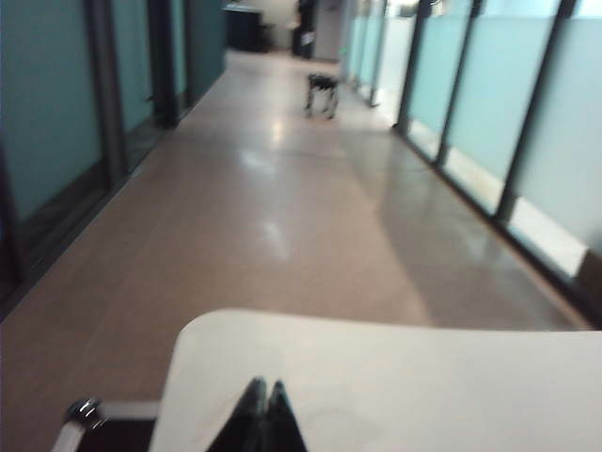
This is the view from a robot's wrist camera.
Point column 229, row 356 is 0.0 cm above the table.
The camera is 26.2 cm above the table.
